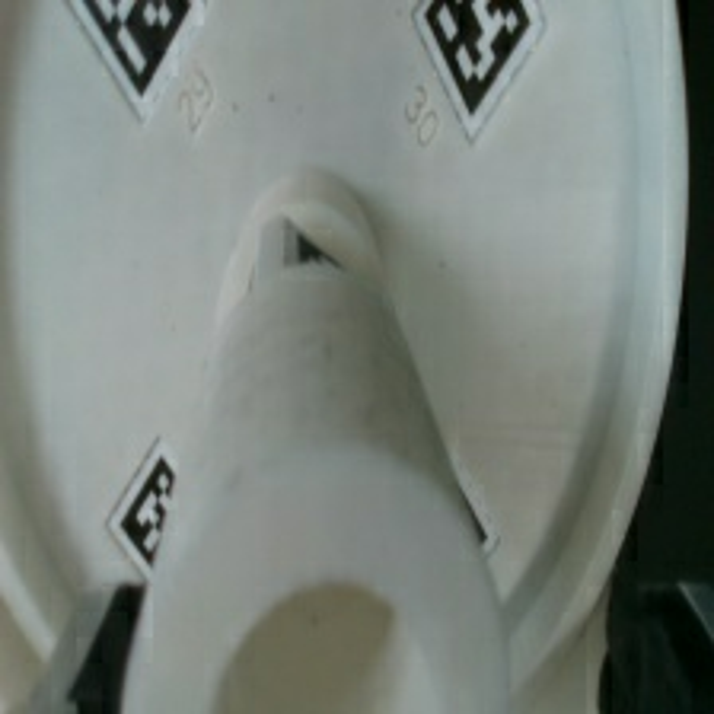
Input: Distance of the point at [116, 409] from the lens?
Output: 0.151 m
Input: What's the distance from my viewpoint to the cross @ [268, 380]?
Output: I can't spot any cross.
